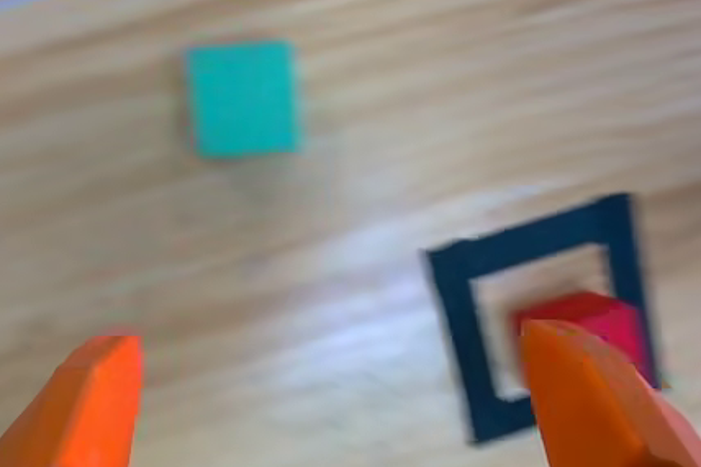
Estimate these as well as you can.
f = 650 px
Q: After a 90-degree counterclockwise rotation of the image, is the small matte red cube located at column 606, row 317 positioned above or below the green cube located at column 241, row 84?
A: Above
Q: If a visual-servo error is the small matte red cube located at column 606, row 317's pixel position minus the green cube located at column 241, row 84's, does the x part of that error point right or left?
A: Right
